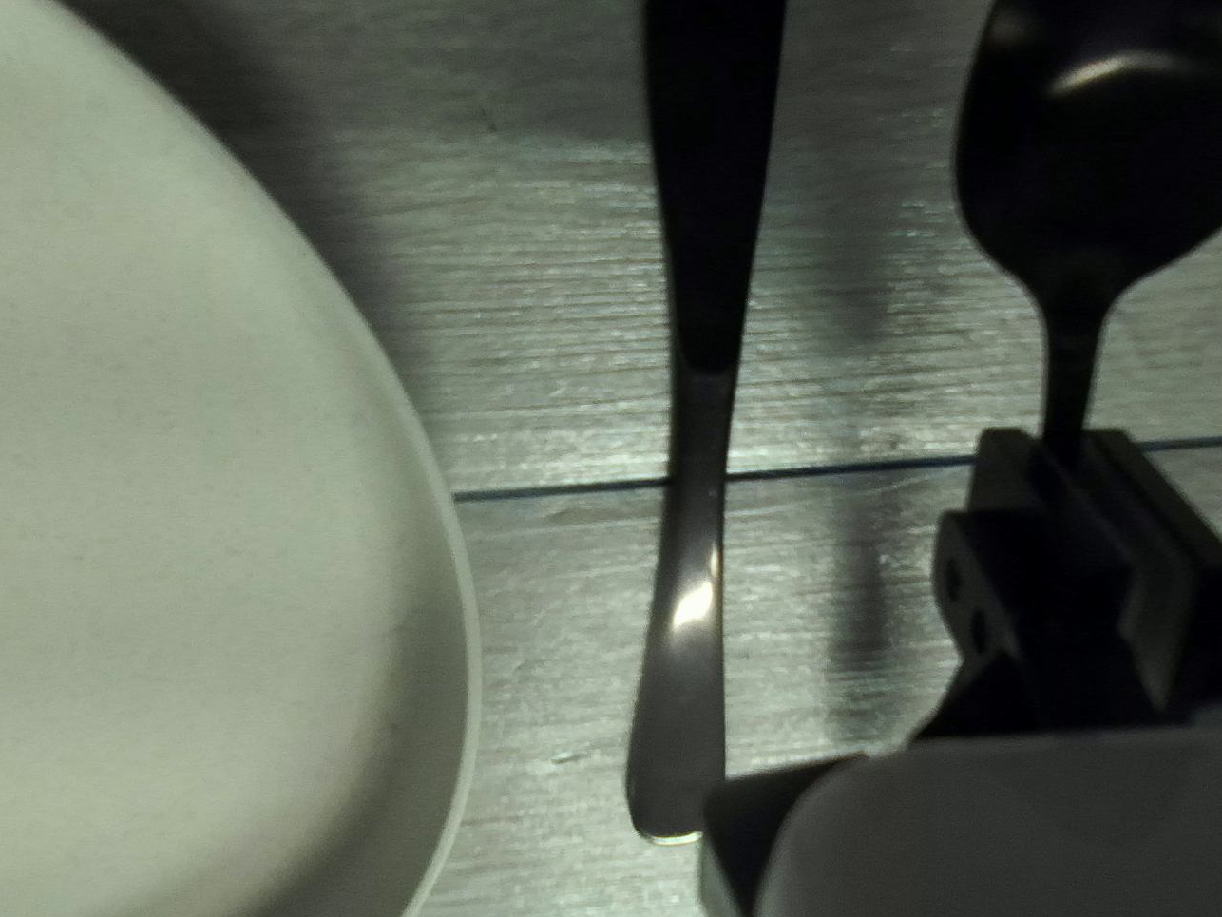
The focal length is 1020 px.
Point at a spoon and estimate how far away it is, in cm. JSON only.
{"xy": [1133, 94], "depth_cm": 12.4}
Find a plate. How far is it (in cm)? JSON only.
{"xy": [113, 636], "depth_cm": 18.7}
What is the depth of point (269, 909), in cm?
21.9
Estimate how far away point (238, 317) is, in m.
0.16
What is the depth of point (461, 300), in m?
0.17
